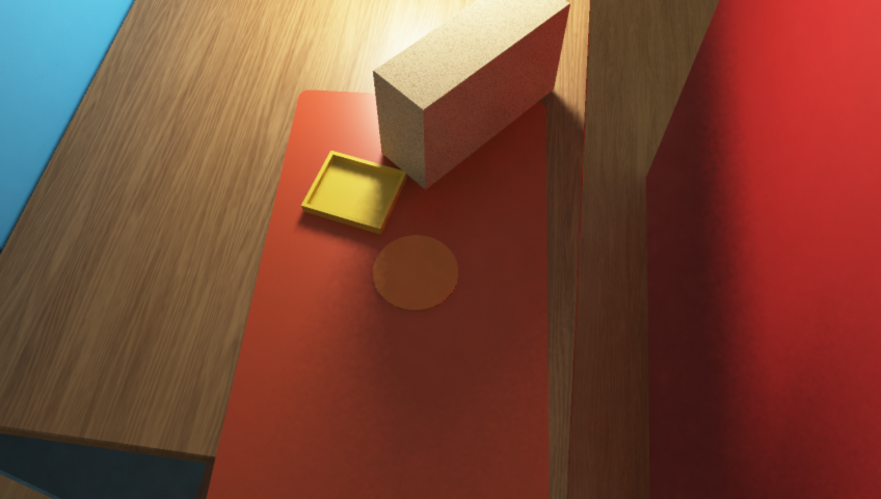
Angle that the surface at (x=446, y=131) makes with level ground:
90°
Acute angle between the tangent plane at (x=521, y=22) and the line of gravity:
90°
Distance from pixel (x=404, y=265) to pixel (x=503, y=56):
27.1 cm
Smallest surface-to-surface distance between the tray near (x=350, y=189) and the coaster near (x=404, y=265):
1.9 cm
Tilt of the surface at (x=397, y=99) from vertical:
0°
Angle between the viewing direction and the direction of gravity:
31°
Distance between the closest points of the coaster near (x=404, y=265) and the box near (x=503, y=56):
7.0 cm
